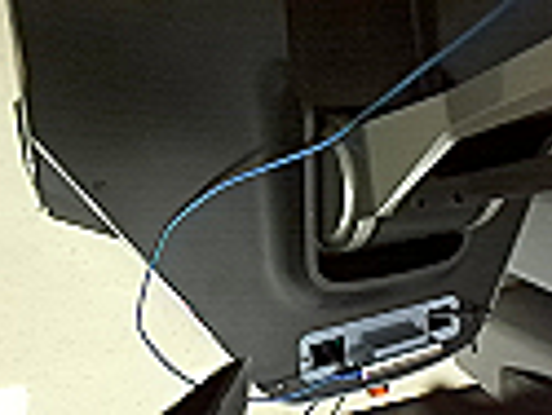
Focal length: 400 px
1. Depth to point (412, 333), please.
457 millimeters
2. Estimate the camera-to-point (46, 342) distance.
675 millimeters
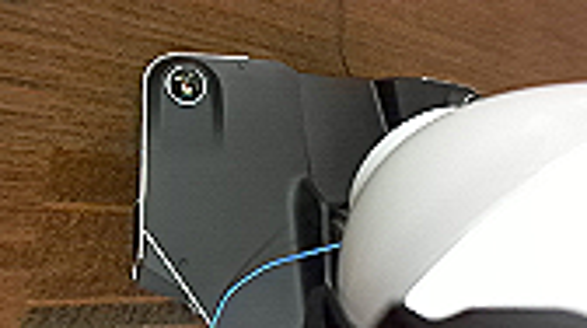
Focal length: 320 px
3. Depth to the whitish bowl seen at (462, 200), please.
125 millimeters
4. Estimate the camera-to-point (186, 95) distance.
431 millimeters
